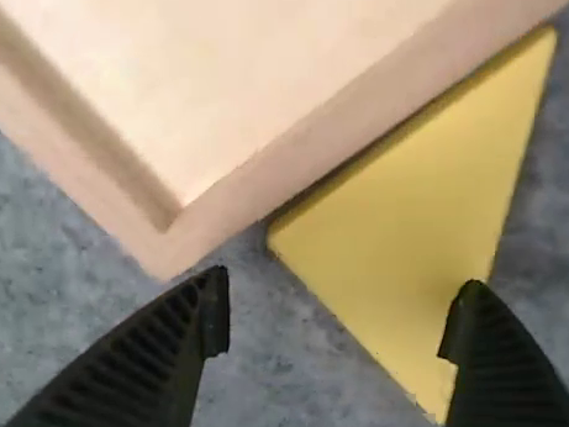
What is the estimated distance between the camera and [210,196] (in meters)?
0.12

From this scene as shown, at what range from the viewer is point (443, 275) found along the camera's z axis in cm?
12.3

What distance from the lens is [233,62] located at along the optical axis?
0.359 ft

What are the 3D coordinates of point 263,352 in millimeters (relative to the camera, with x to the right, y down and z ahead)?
(-5, 35, 143)

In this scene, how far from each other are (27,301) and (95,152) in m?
0.05

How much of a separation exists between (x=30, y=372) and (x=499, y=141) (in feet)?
0.41

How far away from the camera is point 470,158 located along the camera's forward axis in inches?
4.40

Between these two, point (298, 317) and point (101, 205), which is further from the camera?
point (298, 317)

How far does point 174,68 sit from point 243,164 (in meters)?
0.02

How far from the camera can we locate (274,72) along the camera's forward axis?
111 millimetres

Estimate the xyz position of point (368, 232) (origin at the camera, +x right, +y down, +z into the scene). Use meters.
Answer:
(0.018, 0.004, 0.118)

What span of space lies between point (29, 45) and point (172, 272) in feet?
0.18

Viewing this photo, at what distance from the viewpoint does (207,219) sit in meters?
0.12

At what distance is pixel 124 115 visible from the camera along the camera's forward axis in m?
0.11

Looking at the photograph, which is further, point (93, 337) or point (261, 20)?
point (93, 337)

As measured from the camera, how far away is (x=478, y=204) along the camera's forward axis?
0.12 metres

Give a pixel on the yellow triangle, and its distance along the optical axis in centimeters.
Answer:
[419,233], 11.9 centimeters

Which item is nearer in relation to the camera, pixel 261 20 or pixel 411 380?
pixel 261 20
